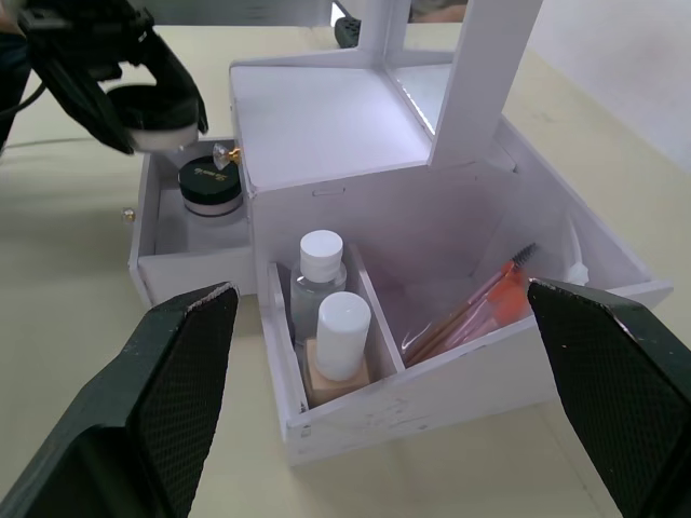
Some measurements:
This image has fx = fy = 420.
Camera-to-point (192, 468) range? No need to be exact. approx. 7 centimeters
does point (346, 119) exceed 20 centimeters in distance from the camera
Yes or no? yes
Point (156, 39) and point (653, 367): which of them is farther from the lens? point (156, 39)
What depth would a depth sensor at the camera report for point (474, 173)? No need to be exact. approx. 30 centimeters
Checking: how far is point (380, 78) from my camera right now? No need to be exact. approx. 37 centimeters
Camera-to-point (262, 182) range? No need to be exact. approx. 26 centimeters
